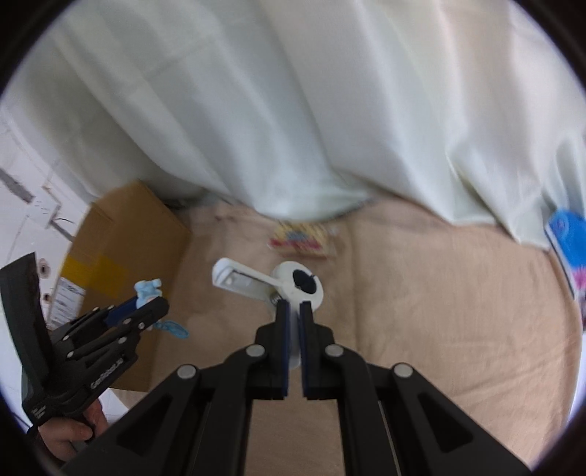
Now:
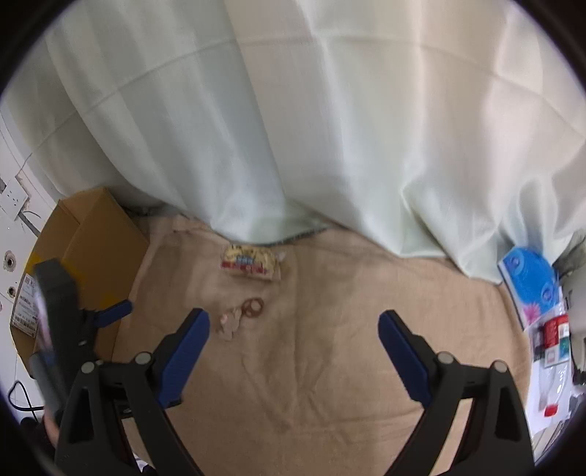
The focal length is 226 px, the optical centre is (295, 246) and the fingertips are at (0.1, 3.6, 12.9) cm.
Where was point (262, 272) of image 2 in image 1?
[316, 248]
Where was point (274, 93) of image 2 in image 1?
[313, 61]
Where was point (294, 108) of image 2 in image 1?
[336, 74]
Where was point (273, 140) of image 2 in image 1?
[316, 110]
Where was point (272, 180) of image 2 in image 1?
[316, 153]
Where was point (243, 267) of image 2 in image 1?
[296, 244]
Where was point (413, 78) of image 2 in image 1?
[442, 38]
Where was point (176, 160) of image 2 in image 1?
[214, 143]
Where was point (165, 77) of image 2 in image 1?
[194, 61]
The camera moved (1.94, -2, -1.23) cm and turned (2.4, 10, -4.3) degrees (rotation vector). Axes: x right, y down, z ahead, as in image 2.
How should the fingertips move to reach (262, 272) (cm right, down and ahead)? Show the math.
Same point in image 1: (316, 248)
Lens distortion: too large to triangulate
Depth ≈ 28.8 cm
Right of the camera ≈ -4.4 cm
Down from the camera ≈ 3.3 cm
Offset = (right, down, depth) - fingertips = (-4.4, 3.3, 28.8) - (0.1, 3.6, 12.9) = (-4.5, -0.3, 15.9) cm
Would closing now pinch that exact spot? no
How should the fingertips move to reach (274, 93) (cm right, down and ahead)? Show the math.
Same point in image 1: (313, 61)
Lens distortion: too large to triangulate
Depth ≈ 15.6 cm
Right of the camera ≈ -1.8 cm
Down from the camera ≈ -12.8 cm
Offset = (right, down, depth) - fingertips = (-1.8, -12.8, 15.6) - (0.1, 3.6, 12.9) = (-1.9, -16.4, 2.7) cm
Would closing now pinch that exact spot? no
